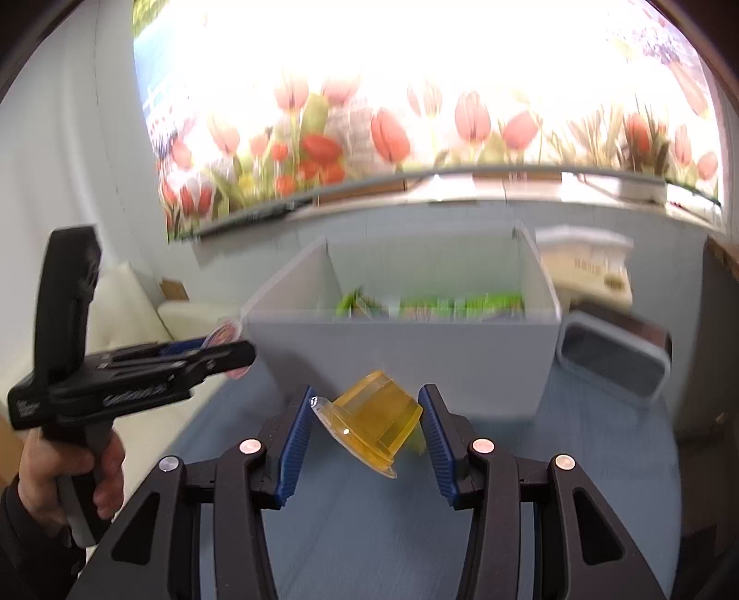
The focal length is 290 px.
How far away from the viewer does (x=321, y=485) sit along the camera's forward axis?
224 millimetres

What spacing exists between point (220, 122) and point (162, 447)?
0.854m

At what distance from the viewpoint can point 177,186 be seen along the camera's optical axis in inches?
23.66

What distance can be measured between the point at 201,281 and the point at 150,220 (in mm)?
382

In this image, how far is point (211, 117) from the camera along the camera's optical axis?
448 mm

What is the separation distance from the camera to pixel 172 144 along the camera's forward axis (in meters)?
0.529

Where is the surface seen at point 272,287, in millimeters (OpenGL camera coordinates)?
(-106, 37, -316)

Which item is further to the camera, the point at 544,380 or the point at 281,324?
the point at 281,324

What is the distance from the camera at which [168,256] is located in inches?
37.47

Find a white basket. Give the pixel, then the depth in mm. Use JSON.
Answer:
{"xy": [415, 362], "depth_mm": 224}

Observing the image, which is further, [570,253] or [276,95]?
[276,95]

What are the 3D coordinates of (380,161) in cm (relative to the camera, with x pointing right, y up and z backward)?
(2.8, 27.5, -44.0)

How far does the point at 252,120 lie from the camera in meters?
0.443

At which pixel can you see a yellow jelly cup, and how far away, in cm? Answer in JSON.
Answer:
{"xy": [371, 417], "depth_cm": 9.5}

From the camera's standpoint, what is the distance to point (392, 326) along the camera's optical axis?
20.9 cm

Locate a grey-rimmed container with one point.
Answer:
(614, 365)

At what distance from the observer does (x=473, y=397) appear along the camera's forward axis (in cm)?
22.8

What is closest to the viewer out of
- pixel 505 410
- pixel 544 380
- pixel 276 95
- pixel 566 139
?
pixel 544 380

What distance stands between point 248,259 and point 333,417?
0.752m

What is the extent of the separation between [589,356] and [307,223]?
1.897 feet
